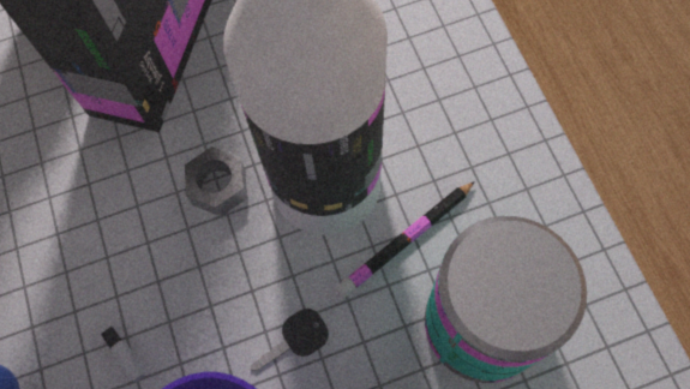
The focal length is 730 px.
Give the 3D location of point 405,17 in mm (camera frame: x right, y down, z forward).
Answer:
(46, -136, 551)

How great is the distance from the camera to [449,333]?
0.38m

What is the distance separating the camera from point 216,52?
545mm

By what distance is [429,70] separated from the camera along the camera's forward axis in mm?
535

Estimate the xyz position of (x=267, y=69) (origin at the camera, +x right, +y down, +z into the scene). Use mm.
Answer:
(-33, -53, 307)

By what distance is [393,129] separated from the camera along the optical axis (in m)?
0.52

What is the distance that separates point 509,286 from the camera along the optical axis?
36.7 cm

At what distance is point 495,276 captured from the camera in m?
0.37

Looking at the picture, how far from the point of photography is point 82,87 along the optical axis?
479 mm

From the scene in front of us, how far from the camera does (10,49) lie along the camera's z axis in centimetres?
55.1

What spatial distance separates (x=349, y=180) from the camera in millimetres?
411
